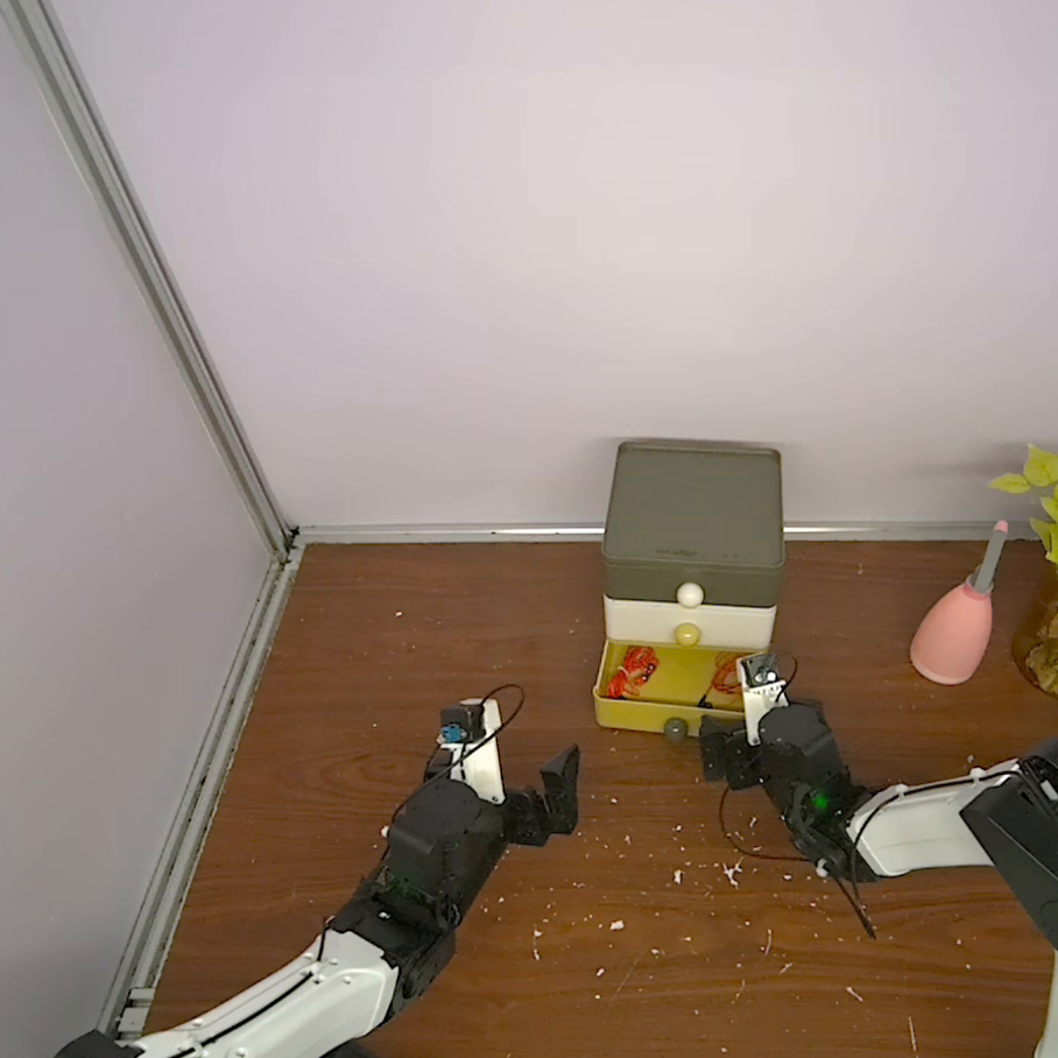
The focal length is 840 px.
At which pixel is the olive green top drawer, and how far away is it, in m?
(725, 565), 0.924 m
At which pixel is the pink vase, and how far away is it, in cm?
(951, 642), 103.1 cm
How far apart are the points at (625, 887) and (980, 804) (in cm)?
46.5
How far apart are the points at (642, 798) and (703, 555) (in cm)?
28.8
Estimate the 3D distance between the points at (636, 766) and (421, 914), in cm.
38.2
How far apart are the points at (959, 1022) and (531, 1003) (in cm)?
41.6
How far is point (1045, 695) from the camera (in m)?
1.056
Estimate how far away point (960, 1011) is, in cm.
82.6
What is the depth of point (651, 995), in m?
0.836
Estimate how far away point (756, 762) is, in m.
0.867
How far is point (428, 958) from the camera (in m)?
0.638
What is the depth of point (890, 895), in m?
0.898
